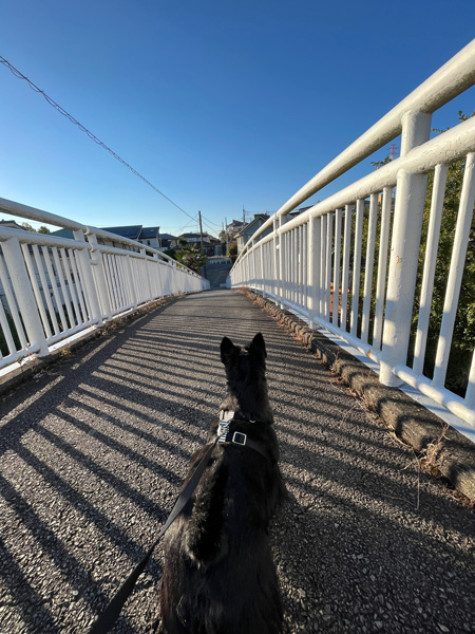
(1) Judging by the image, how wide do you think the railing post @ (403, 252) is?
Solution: 3.6 in.
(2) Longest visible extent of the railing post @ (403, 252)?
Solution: 35.6 in.
